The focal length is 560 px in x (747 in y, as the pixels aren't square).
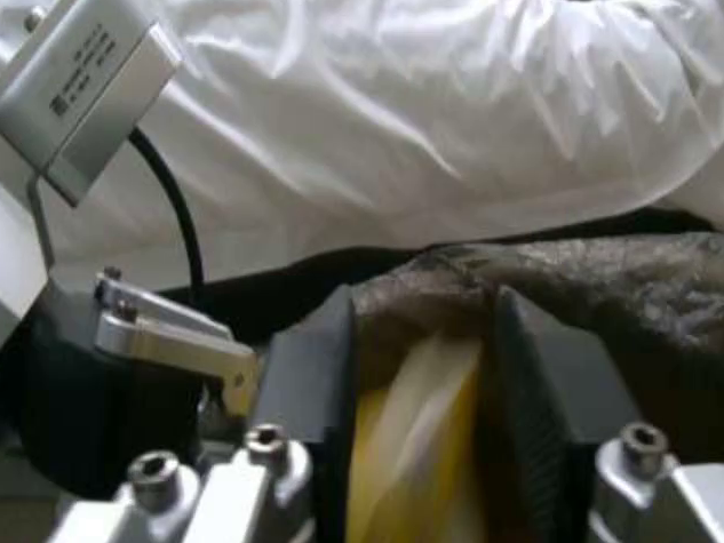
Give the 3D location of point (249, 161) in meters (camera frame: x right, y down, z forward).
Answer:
(-0.115, -0.083, 0.577)

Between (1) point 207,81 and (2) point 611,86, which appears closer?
(1) point 207,81

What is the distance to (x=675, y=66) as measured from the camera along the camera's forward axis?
2.349ft

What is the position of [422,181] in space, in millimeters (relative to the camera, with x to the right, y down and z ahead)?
(69, -77, 642)

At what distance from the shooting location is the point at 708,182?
836mm

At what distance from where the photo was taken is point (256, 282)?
648mm

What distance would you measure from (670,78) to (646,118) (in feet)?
0.169

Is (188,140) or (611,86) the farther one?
(611,86)

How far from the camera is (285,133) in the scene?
0.585 metres

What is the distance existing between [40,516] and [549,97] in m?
0.742

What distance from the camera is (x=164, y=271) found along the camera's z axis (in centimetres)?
59.0

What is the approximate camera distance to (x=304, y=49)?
0.585 m

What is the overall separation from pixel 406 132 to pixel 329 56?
0.102 m

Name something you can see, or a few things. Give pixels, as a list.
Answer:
- yellow wrapper (413, 509)

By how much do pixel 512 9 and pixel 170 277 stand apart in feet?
1.517

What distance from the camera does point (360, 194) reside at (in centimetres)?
62.4

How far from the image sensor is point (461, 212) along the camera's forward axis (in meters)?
0.673

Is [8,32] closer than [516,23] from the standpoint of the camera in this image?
Yes
